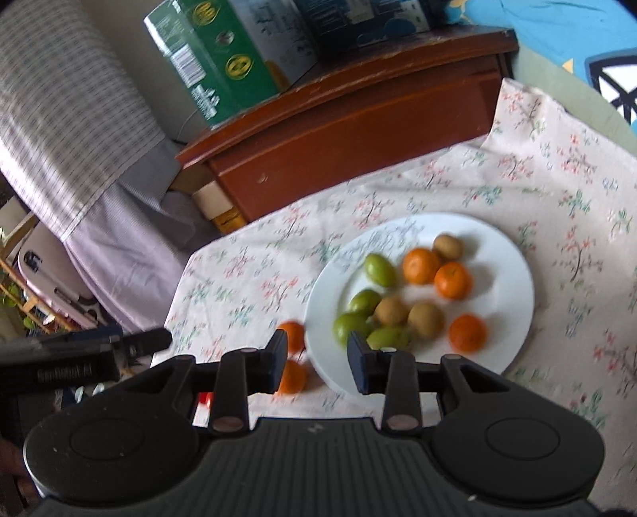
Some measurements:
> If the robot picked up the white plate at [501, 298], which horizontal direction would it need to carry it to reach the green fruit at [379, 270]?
left
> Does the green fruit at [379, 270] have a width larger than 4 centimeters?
no
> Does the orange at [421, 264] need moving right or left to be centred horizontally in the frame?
left
